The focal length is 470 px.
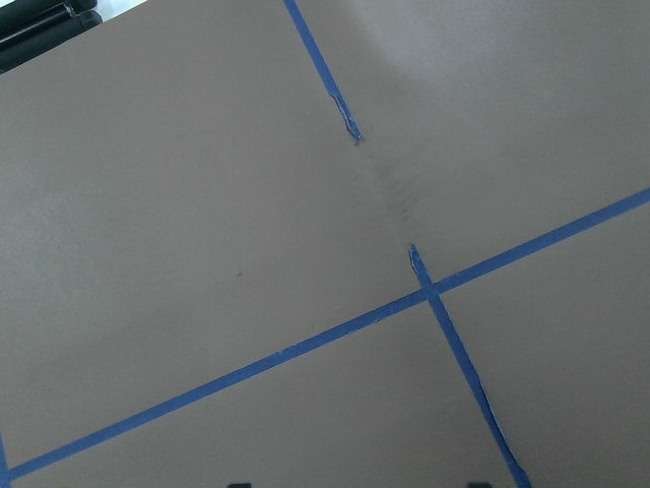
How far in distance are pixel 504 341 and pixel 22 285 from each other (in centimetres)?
43.5

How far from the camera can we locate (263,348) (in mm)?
396

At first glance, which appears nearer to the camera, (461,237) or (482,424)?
(482,424)

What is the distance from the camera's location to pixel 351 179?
1.362 ft

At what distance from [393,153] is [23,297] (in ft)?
1.210

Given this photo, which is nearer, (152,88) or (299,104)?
(299,104)

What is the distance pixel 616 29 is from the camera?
40.5 cm

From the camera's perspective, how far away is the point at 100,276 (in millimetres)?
436

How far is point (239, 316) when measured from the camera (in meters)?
0.406

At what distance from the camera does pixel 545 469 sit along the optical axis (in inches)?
13.51

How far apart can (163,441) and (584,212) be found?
0.392m

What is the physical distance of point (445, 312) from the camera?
0.378 metres

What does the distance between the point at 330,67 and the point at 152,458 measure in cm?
37.7

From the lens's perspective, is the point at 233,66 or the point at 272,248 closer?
the point at 272,248

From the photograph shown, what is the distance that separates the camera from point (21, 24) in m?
0.545

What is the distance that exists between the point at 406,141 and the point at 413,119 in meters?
0.022

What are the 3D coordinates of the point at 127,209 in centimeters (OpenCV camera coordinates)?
(-18.7, -3.5, 44.5)

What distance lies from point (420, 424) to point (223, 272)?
0.206 metres

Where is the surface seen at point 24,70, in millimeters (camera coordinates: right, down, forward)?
(-320, -187, 500)

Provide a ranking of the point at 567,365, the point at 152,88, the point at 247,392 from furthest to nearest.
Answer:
the point at 152,88
the point at 247,392
the point at 567,365

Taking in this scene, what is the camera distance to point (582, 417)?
0.346m

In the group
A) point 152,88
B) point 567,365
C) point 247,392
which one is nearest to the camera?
point 567,365

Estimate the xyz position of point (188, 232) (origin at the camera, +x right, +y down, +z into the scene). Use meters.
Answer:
(-0.125, -0.013, 0.430)
